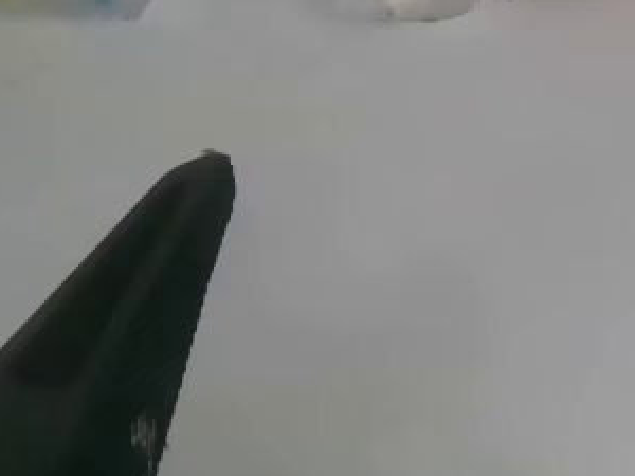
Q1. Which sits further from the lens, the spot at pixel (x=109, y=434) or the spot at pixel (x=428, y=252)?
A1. the spot at pixel (x=428, y=252)

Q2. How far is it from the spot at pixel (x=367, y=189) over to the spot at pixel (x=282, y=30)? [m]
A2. 0.176 m

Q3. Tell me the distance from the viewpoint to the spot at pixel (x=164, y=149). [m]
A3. 0.375 m

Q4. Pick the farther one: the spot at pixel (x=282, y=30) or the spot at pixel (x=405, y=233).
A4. the spot at pixel (x=282, y=30)

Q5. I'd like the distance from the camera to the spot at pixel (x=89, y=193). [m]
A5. 0.354 m

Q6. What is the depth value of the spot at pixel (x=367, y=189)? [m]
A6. 0.337 m

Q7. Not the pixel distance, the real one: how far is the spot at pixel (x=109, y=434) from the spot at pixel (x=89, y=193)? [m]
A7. 0.287 m

